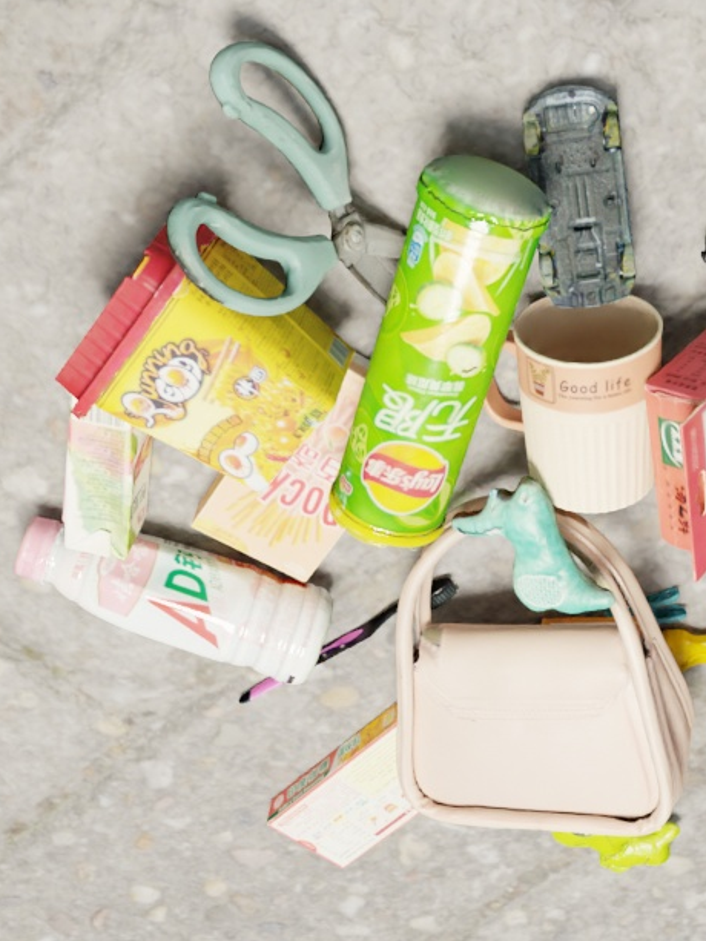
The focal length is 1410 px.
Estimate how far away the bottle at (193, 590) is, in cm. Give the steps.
Edge pixels: (19, 546), (324, 643)
Real size ~ 20.7 cm
Apparent size = sqrt((324 - 19)**2 + (643 - 546)**2) = 320 px
Distance from the camera = focal length * real size / apparent size = 1410 * 20.7 / 320 = 91.2 cm
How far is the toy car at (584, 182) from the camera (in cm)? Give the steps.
Edge pixels: (565, 84), (594, 306)
Real size ~ 12.2 cm
Apparent size = sqrt((594 - 565)**2 + (306 - 84)**2) = 224 px
Distance from the camera = focal length * real size / apparent size = 1410 * 12.2 / 224 = 76.8 cm
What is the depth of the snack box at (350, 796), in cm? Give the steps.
Edge pixels: (267, 824), (396, 724)
Real size ~ 12.3 cm
Apparent size = sqrt((396 - 267)**2 + (824 - 724)**2) = 163 px
Distance from the camera = focal length * real size / apparent size = 1410 * 12.3 / 163 = 106.4 cm
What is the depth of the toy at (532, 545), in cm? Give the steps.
Edge pixels: (492, 490), (588, 614)
Real size ~ 9.4 cm
Apparent size = sqrt((588 - 492)**2 + (614 - 490)**2) = 157 px
Distance from the camera = focal length * real size / apparent size = 1410 * 9.4 / 157 = 84.4 cm
